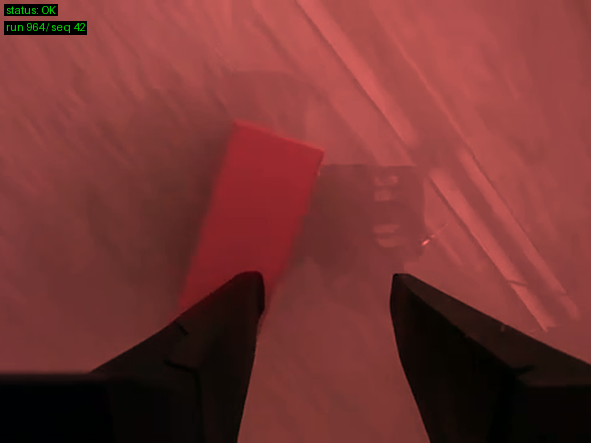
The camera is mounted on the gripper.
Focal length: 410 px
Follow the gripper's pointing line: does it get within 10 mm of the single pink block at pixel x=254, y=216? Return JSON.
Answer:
{"answer": false}
